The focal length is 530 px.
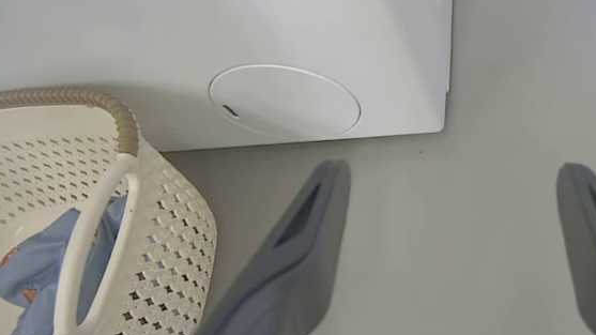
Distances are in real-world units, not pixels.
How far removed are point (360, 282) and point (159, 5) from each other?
23.1 centimetres

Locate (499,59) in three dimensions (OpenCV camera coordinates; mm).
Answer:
(170, -91, 421)

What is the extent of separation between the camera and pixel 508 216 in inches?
14.50

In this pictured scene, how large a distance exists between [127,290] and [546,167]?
0.939 ft

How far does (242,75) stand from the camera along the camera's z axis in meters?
0.366

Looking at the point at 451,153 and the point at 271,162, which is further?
the point at 271,162

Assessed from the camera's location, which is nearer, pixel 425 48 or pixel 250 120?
pixel 425 48

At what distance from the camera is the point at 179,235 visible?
0.405m

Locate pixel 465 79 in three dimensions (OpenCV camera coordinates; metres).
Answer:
(0.141, -0.073, 0.427)

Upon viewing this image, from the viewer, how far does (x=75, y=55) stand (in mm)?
375

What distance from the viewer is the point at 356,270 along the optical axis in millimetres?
406

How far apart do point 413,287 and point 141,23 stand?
0.248m

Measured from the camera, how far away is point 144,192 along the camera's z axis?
0.362 metres

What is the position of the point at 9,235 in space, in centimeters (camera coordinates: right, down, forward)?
(-26.0, 5.9, 57.3)

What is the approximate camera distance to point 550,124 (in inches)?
14.95

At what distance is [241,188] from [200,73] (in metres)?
0.137

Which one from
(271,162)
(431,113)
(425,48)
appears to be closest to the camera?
(425,48)

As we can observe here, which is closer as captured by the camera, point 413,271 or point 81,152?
point 413,271

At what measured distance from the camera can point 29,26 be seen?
35.0 centimetres

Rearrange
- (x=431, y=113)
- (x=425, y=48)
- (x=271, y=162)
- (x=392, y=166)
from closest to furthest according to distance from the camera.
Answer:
1. (x=425, y=48)
2. (x=431, y=113)
3. (x=392, y=166)
4. (x=271, y=162)

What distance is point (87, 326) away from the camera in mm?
316

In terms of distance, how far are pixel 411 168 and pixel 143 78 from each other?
0.204 meters

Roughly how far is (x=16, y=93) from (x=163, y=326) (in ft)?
0.652
